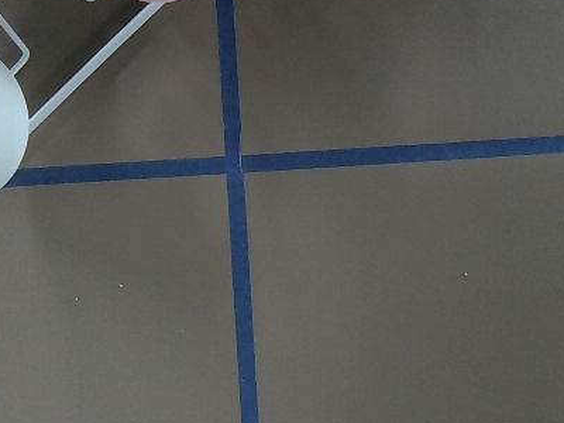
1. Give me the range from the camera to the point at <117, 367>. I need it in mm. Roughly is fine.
Approximately 358 mm
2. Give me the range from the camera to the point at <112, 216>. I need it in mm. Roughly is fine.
Approximately 357 mm
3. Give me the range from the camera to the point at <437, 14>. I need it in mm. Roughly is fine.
Approximately 370 mm
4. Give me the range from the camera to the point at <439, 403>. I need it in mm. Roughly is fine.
Approximately 373 mm
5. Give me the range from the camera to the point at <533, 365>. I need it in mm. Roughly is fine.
Approximately 377 mm
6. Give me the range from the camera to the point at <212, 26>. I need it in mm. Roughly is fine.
Approximately 361 mm
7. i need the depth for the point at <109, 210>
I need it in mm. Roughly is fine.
Approximately 357 mm
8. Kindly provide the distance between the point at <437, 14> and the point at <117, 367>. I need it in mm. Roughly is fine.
Approximately 264 mm
